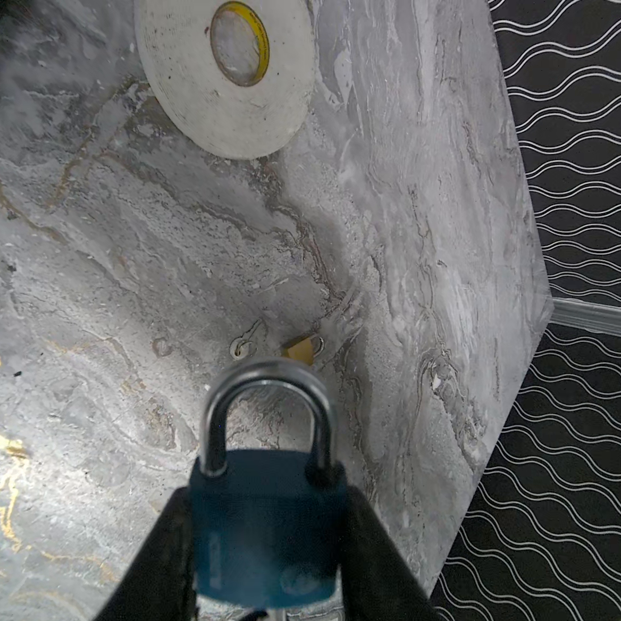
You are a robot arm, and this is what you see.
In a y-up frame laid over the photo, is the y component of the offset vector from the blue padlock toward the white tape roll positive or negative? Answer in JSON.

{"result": "positive"}

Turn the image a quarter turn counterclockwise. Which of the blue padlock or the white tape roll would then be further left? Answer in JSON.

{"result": "the white tape roll"}

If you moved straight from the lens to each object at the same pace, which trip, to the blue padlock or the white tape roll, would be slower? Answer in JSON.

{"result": "the white tape roll"}

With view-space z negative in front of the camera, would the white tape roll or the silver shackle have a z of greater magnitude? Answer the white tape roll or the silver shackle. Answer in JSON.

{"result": "the white tape roll"}

